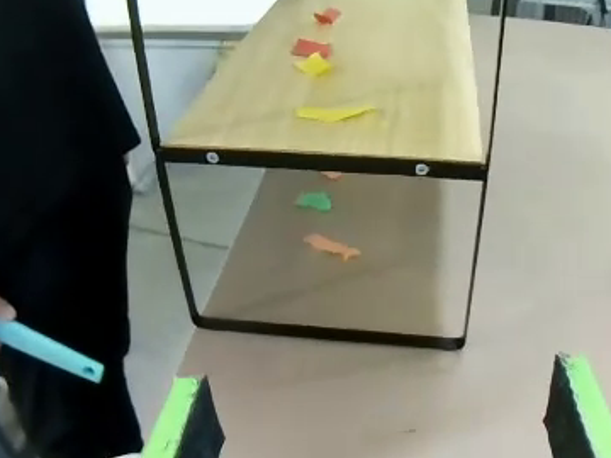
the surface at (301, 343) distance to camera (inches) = 18
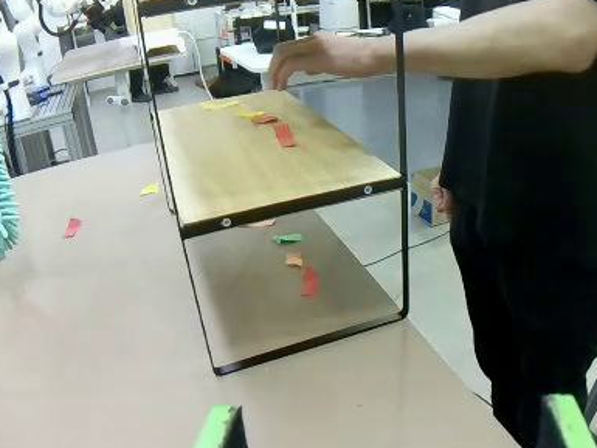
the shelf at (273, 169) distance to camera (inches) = 21
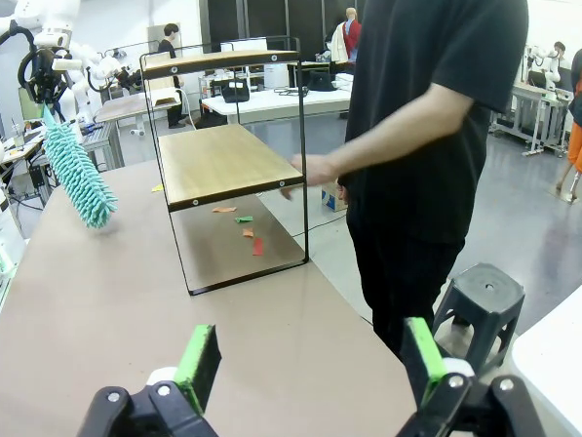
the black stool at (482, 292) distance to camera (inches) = 42
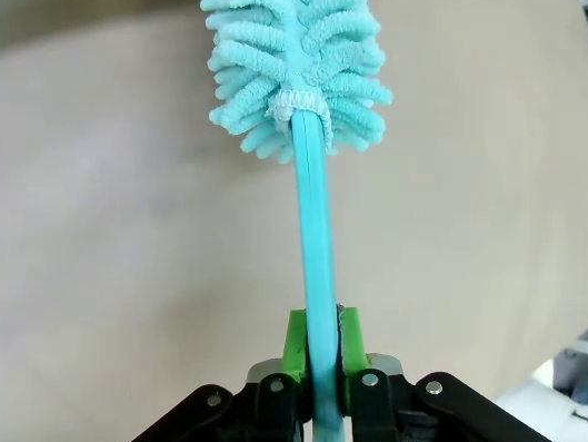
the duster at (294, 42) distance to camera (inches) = 5
